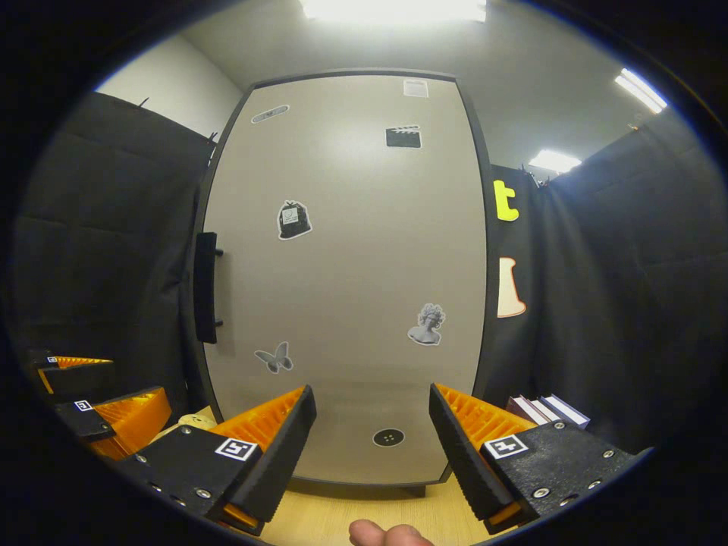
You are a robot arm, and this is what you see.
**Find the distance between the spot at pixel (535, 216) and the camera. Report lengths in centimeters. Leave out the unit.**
90.9

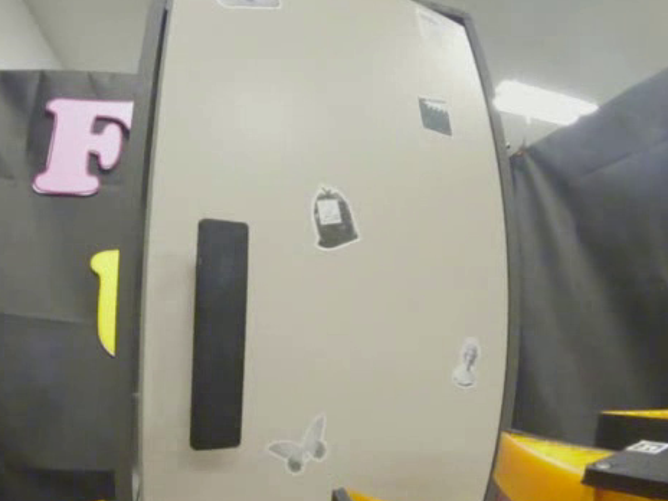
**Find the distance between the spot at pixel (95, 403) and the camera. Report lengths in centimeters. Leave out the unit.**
80.9

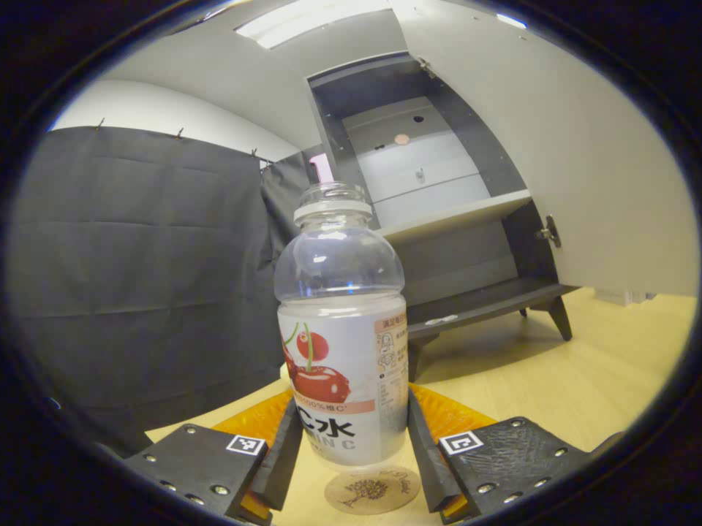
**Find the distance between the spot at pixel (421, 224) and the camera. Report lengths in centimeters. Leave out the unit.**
39.3

